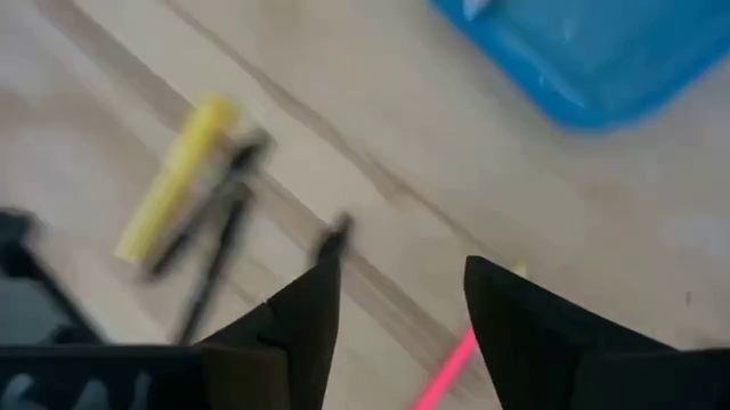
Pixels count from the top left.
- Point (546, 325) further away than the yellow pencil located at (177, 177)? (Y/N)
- N
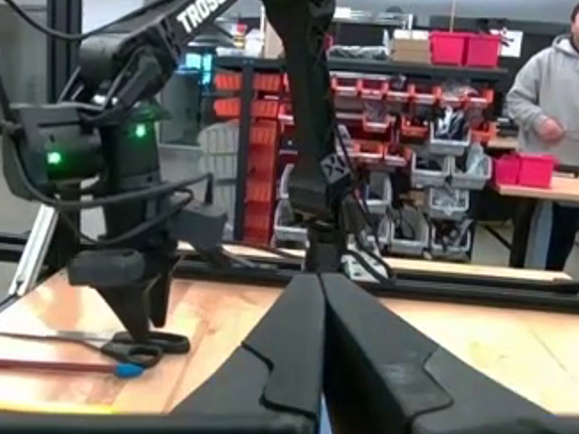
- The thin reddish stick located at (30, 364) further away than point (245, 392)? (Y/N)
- Y
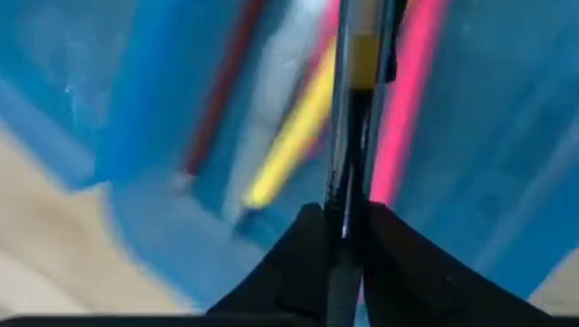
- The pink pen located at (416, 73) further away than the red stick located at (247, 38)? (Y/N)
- N
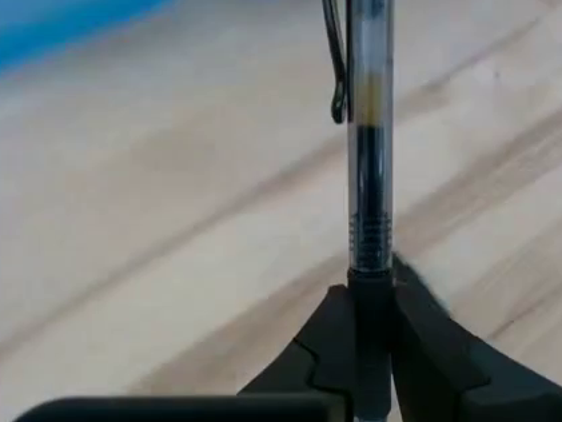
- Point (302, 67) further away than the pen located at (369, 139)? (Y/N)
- Y
